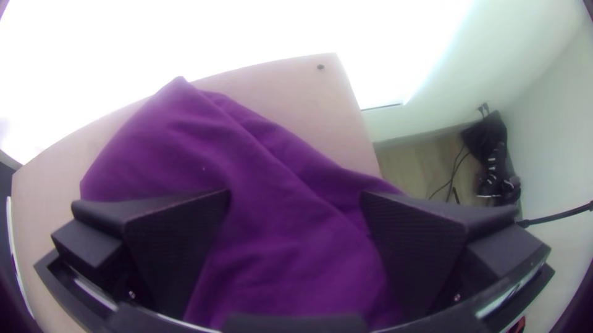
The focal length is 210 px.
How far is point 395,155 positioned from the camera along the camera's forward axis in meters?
0.951

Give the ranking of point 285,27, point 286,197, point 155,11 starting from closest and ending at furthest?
point 286,197 < point 155,11 < point 285,27

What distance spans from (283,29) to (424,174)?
95.8cm

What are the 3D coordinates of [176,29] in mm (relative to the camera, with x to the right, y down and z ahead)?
(-173, -160, 236)

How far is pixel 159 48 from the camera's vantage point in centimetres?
25.4

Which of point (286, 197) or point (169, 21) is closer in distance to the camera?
point (286, 197)

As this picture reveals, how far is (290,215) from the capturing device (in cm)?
9.6

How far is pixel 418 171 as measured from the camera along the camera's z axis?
91.6 centimetres

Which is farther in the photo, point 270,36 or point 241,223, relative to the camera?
point 270,36

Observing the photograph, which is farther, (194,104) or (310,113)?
(310,113)

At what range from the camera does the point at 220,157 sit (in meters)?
0.102

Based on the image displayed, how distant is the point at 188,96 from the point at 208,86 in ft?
0.194

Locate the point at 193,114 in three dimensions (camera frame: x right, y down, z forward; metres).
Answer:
(-0.063, -0.016, 0.117)

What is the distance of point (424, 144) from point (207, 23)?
107.4cm

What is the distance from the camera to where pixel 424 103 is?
0.595 meters

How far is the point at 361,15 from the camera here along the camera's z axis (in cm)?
28.3

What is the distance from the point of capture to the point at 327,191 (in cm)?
10.3

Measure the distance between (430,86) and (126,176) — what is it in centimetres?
65.7

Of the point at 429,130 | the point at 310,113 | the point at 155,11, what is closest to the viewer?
the point at 310,113

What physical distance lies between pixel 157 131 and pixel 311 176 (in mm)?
94

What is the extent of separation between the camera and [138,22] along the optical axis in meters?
0.198

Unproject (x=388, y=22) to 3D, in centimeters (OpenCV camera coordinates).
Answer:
(15.7, -20.4, 29.8)

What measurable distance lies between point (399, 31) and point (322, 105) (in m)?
0.284
